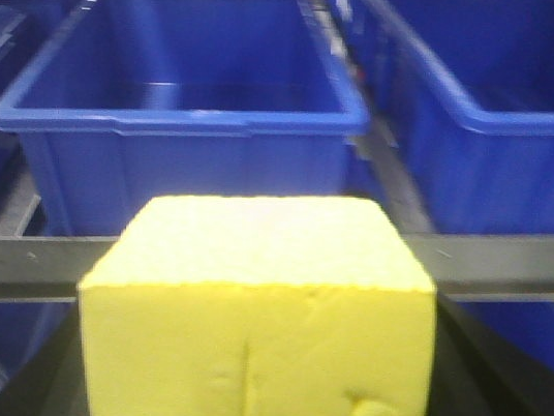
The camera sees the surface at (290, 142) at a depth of 519 mm.
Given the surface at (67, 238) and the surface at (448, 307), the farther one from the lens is the surface at (67, 238).
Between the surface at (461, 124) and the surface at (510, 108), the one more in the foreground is the surface at (461, 124).
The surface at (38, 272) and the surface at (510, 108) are 783 mm apart.
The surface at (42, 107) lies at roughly 555 mm from the camera.
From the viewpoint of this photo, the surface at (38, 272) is 576 mm away.
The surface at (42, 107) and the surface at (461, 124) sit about 446 mm from each other.
